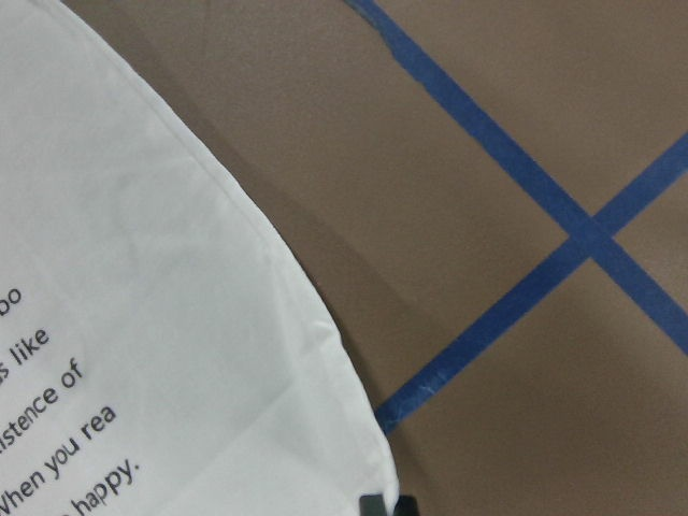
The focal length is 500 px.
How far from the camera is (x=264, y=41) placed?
0.21 meters

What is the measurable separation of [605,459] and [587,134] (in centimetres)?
11.8

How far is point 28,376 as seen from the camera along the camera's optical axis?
0.703 ft

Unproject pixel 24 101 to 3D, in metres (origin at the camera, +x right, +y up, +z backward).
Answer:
(-0.145, 0.070, -0.224)

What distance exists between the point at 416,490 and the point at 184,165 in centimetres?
15.9

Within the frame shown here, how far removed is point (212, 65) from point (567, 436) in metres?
0.20

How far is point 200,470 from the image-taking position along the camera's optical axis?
20.0 cm

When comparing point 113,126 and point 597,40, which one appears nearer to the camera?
point 597,40

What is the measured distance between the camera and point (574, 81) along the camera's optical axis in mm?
185

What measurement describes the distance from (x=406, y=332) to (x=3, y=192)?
0.621ft

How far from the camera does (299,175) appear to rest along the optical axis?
20.1cm

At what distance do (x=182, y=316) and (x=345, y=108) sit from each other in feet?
0.35

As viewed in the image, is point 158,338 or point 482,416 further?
point 158,338

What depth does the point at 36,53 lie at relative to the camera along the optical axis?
0.732 ft

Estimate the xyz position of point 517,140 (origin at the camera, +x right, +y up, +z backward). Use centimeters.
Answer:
(6.5, 4.4, -18.8)

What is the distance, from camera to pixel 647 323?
178 mm

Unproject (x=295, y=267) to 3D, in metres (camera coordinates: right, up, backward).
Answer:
(-0.020, -0.004, -0.197)

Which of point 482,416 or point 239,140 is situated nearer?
point 482,416

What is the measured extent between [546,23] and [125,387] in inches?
8.70

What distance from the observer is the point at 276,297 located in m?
0.20

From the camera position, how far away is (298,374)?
18.7cm
